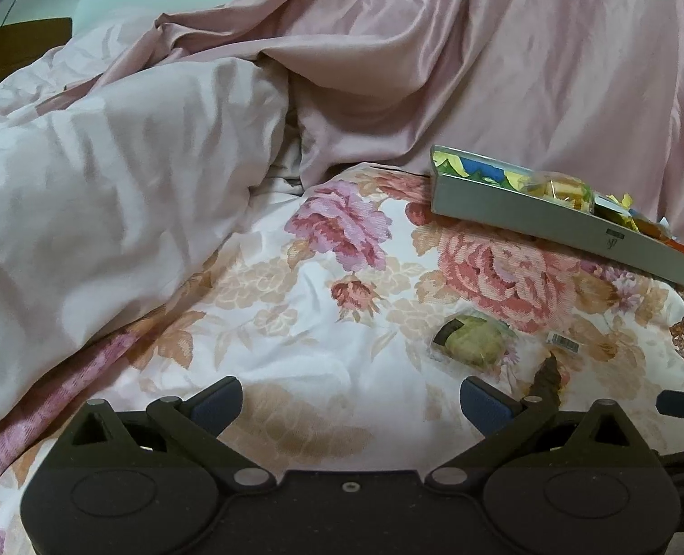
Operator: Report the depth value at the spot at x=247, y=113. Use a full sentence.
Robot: Relative to the camera, the spot at x=247, y=113 sits at a depth of 29.0 centimeters.
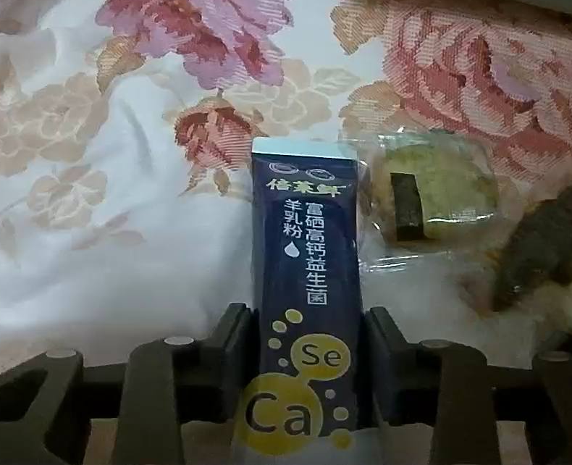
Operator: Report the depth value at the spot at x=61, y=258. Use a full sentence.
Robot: Relative to the camera, the spot at x=61, y=258 sits at a depth of 17.4 centimeters.
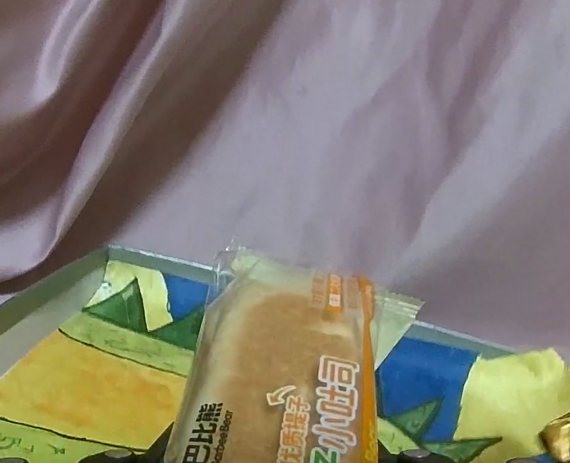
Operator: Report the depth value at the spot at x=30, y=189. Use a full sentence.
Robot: Relative to the camera, the spot at x=30, y=189 sits at a depth of 29.3 centimeters.
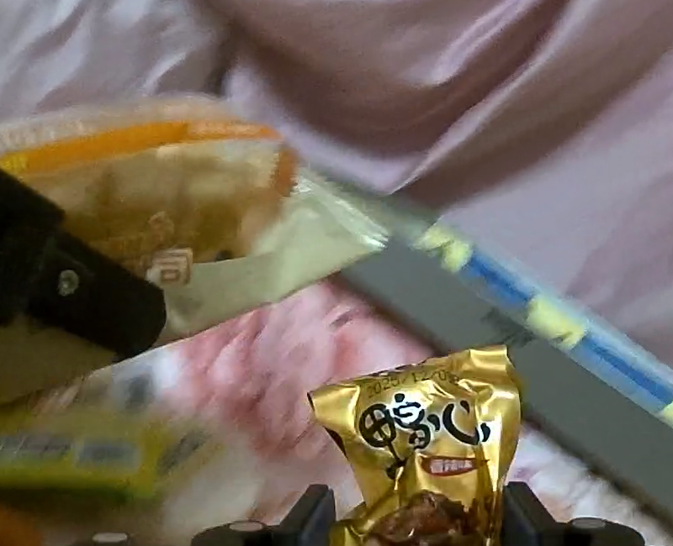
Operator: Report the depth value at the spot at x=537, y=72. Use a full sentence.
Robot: Relative to the camera, the spot at x=537, y=72 sits at a depth of 47.3 centimeters.
